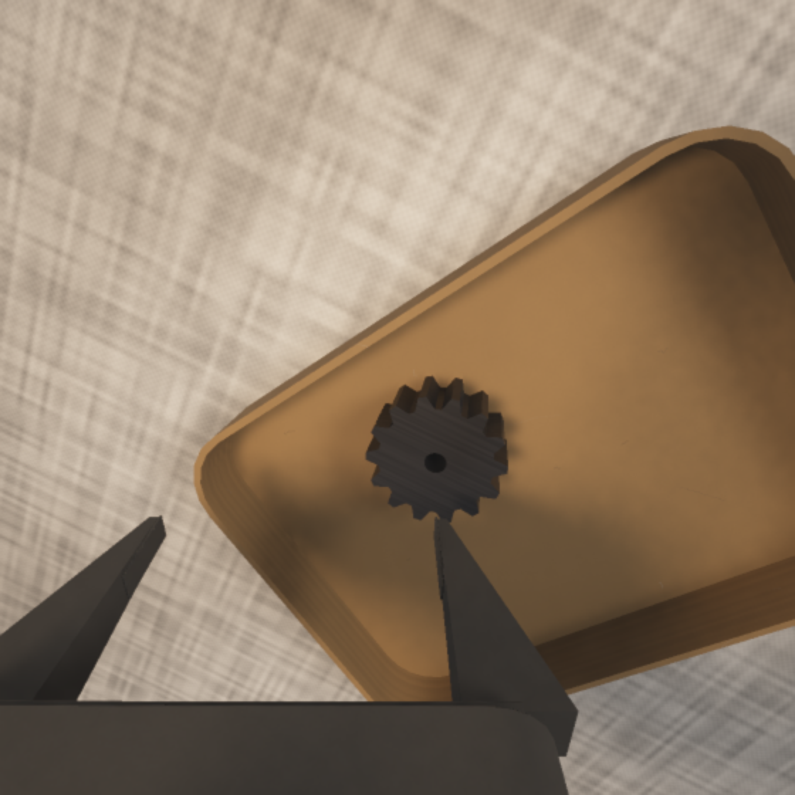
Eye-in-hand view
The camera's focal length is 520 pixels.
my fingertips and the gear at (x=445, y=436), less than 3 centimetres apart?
No
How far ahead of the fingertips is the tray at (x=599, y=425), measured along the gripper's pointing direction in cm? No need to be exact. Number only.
3
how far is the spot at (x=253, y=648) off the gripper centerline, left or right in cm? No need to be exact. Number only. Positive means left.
+4
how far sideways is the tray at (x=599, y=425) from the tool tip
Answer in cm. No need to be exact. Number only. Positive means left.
-11
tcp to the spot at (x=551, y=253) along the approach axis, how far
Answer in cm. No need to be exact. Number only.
4
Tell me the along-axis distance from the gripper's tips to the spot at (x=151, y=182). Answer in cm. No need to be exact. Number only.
7
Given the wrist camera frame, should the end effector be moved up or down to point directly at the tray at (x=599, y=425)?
up
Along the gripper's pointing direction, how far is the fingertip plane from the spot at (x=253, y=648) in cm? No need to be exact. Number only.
5
